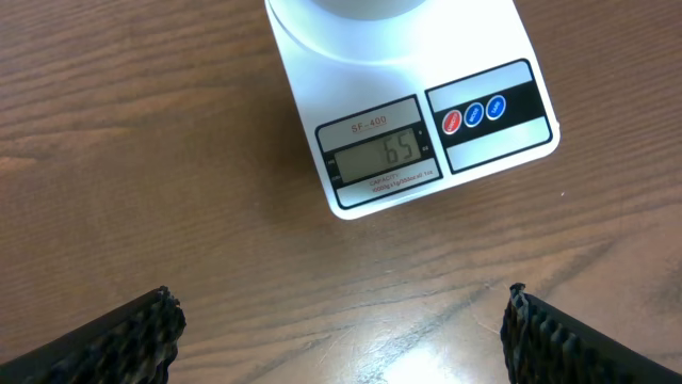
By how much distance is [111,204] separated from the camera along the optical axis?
0.244 meters

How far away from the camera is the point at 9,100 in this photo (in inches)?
10.13

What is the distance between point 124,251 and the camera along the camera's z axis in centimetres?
24.0

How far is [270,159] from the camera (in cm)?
24.0

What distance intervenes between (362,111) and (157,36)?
0.169 metres

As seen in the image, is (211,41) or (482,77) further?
(211,41)

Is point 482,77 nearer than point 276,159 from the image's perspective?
Yes

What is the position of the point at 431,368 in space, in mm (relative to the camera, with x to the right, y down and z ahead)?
(56, 112, 219)

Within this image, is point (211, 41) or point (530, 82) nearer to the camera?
point (530, 82)

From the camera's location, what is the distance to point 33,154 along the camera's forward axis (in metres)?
0.251

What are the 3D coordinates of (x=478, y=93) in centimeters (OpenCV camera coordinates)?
(8.4, -6.2, 21.5)

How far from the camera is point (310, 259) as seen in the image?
23.1cm

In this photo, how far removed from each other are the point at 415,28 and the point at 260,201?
14.6cm

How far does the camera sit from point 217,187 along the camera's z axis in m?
0.240

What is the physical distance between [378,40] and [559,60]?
0.132 meters

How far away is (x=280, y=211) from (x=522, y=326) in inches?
6.79

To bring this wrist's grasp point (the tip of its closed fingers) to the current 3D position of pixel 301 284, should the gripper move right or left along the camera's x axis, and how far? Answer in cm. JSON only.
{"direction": "left", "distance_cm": 2.7}

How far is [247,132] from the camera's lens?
0.243 m

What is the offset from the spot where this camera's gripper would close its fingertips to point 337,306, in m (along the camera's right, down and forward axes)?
(-0.003, 0.041, 0.131)

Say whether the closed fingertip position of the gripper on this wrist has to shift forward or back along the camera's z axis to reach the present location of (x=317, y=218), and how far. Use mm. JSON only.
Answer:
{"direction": "forward", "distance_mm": 138}

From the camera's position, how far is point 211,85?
24.9cm

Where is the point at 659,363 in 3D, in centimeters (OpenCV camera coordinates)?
(19.4, 10.4, 21.1)

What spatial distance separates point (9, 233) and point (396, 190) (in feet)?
0.908

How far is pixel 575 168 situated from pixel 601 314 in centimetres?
9.4

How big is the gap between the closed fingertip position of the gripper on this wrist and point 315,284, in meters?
0.137
